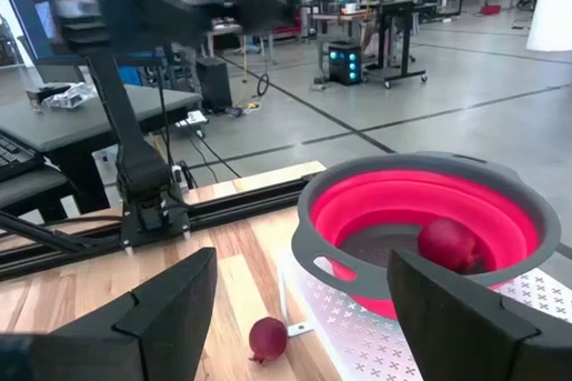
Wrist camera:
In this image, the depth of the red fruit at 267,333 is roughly forty-two centimetres.
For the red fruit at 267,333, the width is five centimetres.
